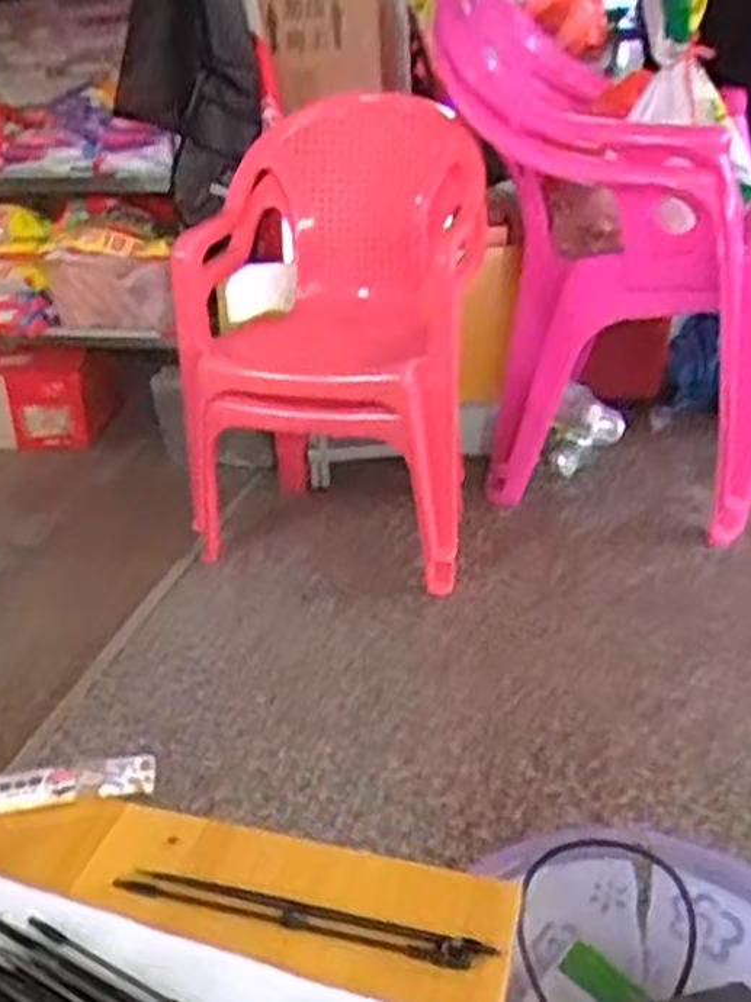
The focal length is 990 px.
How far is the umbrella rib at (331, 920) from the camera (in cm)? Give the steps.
Opposite edges: (119, 878), (483, 959)
Real size ~ 17.6 cm
Apparent size = sqrt((483 - 119)**2 + (959 - 878)**2) = 373 px
Distance = focal length * real size / apparent size = 990 * 17.6 / 373 = 46.7 cm
